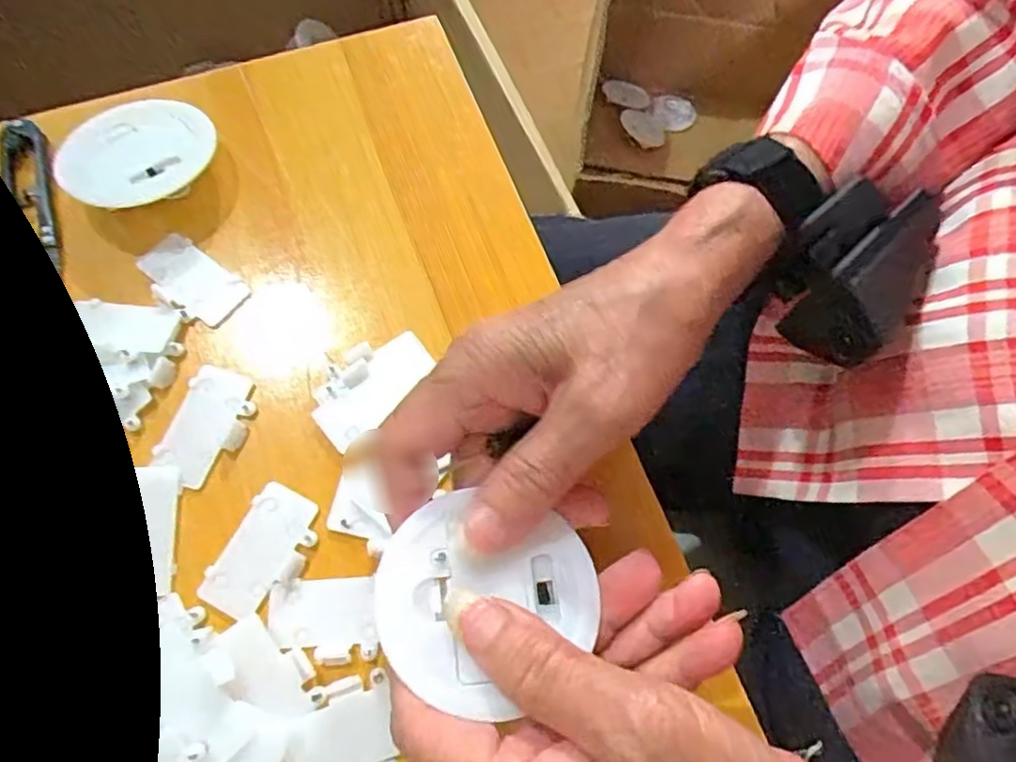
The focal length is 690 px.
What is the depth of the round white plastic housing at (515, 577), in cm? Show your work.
Endpoints: (473, 487), (473, 721)
Physical size ≈ 7.1 cm
Size in the image = 721 - 487 = 234 px
Distance = focal length · physical size / size in the image = 690 · 7.1 / 234 = 20.9 cm
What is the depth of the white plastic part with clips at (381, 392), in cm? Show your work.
Endpoints: (320, 430), (425, 348)
Physical size ≈ 5.4 cm
Size in the image = √((425 - 320)² + (430 - 348)²) = 133 px
Distance = focal length · physical size / size in the image = 690 · 5.4 / 133 = 28.0 cm
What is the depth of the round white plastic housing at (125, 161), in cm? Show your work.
Endpoints: (53, 177), (216, 130)
Physical size ≈ 7.5 cm
Size in the image = √((216 - 53)² + (177 - 130)²) = 170 px
Distance = focal length · physical size / size in the image = 690 · 7.5 / 170 = 30.4 cm
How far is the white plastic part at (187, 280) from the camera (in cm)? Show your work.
Endpoints: (150, 250), (232, 313)
Physical size ≈ 4.4 cm
Size in the image = √((232 - 150)² + (313 - 250)²) = 103 px
Distance = focal length · physical size / size in the image = 690 · 4.4 / 103 = 29.5 cm
